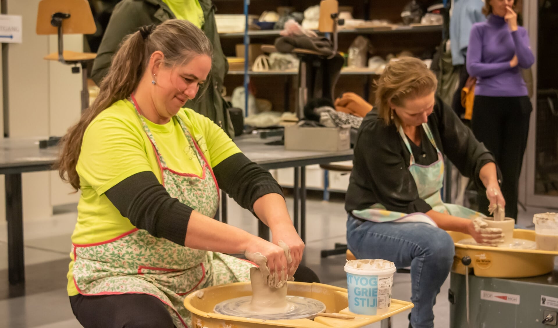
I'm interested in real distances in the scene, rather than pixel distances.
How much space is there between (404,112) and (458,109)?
247 cm

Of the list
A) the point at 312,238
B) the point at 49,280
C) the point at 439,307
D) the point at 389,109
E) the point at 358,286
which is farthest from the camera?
the point at 312,238

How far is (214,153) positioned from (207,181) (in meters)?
0.15

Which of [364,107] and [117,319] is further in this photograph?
[364,107]

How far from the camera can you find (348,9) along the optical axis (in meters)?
6.05

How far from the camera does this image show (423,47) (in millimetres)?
5840

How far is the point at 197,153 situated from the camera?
5.31 feet

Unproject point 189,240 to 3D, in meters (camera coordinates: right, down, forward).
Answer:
(-0.19, 0.16, 1.34)

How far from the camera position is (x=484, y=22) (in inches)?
149

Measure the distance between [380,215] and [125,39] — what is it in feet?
3.39

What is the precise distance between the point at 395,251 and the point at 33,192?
3795mm

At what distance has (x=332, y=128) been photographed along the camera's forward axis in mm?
3131

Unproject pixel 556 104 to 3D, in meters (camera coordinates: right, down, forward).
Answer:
(2.46, -0.53, 5.55)

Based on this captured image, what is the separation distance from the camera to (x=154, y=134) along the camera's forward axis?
60.2 inches

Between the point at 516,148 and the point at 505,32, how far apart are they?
694mm

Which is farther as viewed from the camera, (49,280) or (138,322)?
(49,280)

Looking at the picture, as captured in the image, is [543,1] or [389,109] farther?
[543,1]

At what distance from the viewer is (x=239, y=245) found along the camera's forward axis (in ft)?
4.33

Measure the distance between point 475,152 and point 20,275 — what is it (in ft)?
7.97

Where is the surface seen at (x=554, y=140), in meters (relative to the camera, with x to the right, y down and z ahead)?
(2.46, -0.21, 5.59)

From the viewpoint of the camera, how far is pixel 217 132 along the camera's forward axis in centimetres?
172

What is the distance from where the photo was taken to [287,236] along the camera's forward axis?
1.43 m

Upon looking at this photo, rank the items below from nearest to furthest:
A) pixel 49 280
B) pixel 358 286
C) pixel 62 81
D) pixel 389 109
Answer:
pixel 358 286 → pixel 389 109 → pixel 49 280 → pixel 62 81
